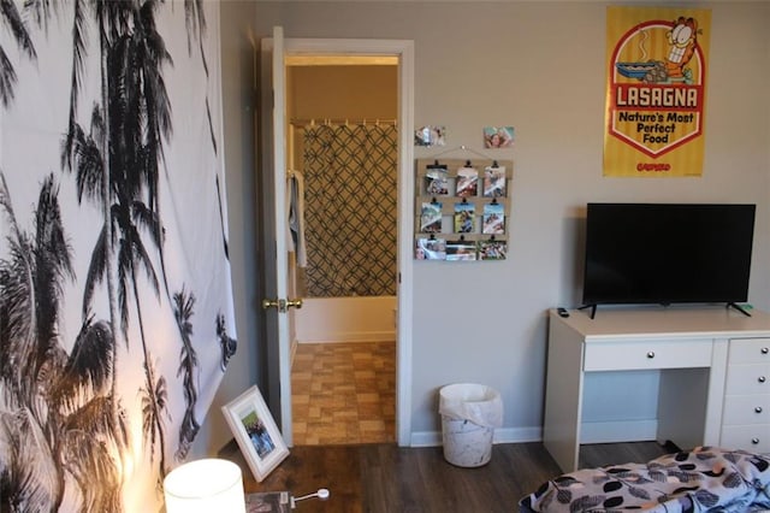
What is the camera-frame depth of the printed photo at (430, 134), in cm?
281.8
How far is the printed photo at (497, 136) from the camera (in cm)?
285.2
